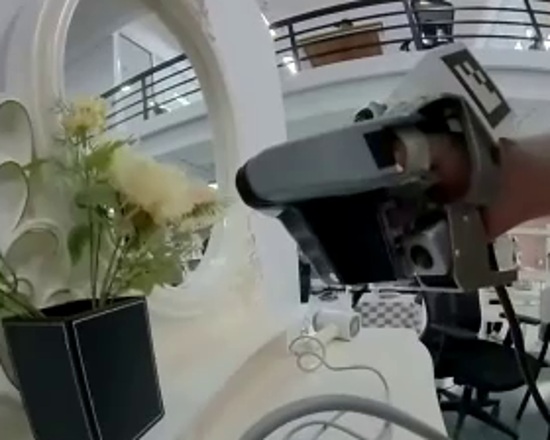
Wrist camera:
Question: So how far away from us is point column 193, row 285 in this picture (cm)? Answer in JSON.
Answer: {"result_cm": 50.1}

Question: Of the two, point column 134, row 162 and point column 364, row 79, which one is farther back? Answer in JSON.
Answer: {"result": "point column 364, row 79"}

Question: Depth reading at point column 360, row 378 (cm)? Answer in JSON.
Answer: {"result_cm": 50.0}

